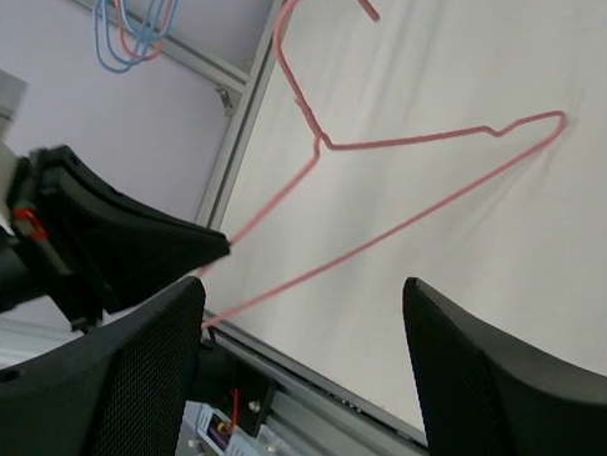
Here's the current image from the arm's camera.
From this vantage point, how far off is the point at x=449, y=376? 4.1 inches
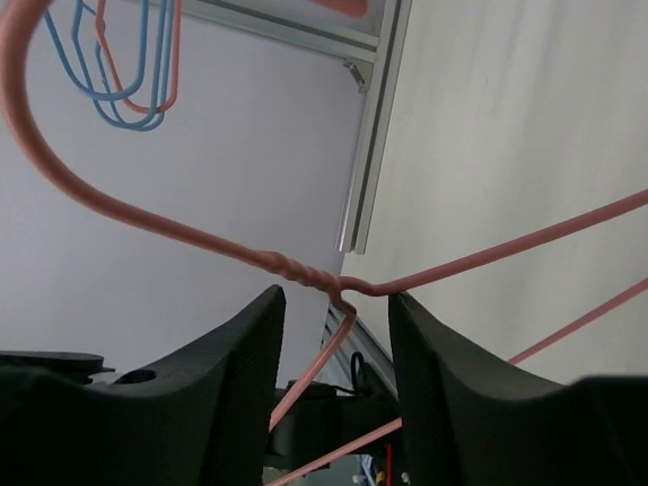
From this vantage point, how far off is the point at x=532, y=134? 13.8 inches
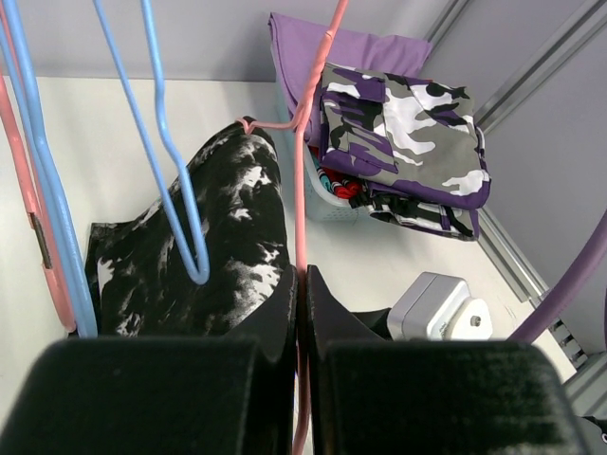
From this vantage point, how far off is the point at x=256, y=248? 10.5 inches
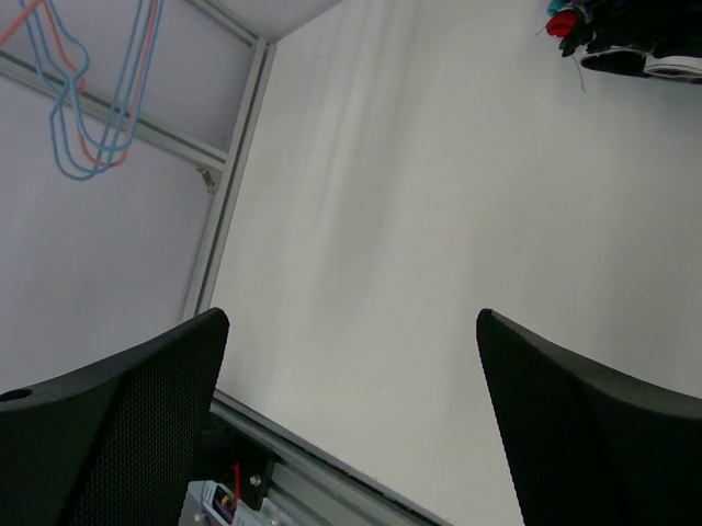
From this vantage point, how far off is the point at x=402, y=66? 22.7 inches
